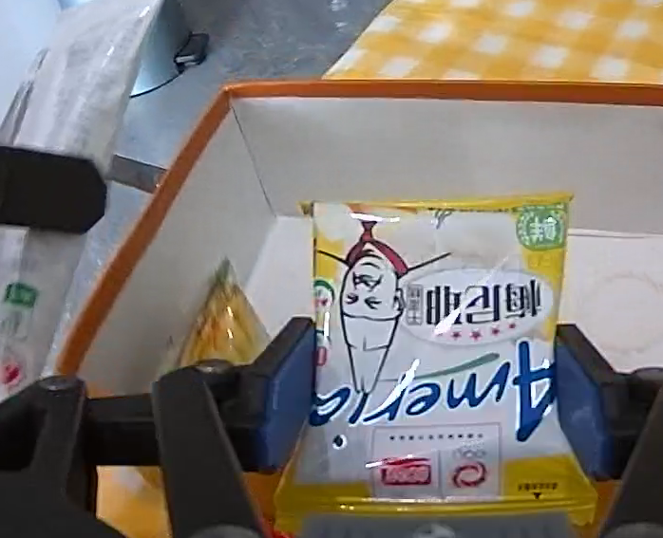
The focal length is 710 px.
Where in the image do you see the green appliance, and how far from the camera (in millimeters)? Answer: not found
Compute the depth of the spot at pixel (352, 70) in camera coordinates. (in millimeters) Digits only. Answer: 589
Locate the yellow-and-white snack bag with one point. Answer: (443, 291)
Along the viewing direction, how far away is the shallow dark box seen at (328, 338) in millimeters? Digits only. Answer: no shallow dark box in view
